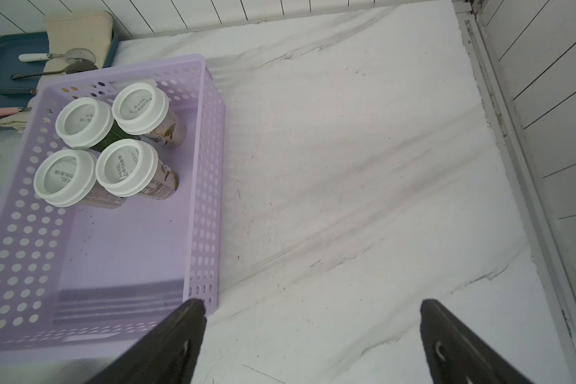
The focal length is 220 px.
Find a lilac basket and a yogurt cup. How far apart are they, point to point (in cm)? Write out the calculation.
Lilac basket: pixel (99, 270), depth: about 32.0 cm
Yogurt cup: pixel (143, 114), depth: about 29.4 cm
Offset across the image: about 21.7 cm
Depth offset = 32.0 - 29.4 = 2.6 cm
Total distance = sqrt(offset across the image^2 + depth offset^2) = sqrt(21.7^2 + 2.6^2) = 21.9 cm
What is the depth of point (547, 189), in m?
0.342
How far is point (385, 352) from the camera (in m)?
0.262
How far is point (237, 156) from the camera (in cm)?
35.7
